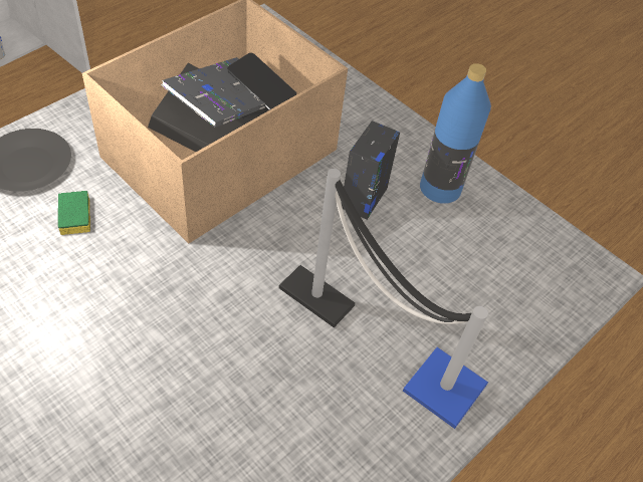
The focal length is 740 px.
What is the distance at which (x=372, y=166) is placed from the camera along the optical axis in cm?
136.4

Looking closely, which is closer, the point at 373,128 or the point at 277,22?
the point at 373,128

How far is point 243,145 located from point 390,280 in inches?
15.01

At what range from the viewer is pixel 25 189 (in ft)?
4.687

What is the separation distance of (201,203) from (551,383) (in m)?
1.278

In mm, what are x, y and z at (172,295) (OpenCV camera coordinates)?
(-271, 99, 1329)

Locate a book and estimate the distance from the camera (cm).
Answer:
[214, 93], 140.0 cm

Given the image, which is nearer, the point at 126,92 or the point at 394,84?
the point at 126,92

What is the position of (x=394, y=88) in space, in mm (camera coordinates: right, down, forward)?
(285, -596, 2889)

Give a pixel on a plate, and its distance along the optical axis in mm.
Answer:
[25, 160], 1496 mm

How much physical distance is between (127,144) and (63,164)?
19.7 cm

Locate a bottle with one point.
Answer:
(456, 138)

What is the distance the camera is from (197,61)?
60.94 inches

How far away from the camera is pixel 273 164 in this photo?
144.6 centimetres

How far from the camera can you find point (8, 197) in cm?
143.7

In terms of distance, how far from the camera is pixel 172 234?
1415 mm

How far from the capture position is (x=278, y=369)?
4.121 ft

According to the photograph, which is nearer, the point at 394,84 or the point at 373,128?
the point at 373,128

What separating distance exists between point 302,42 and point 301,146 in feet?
0.678

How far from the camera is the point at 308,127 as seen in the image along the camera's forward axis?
4.769 ft

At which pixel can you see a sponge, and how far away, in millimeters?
(73, 212), 1394 millimeters
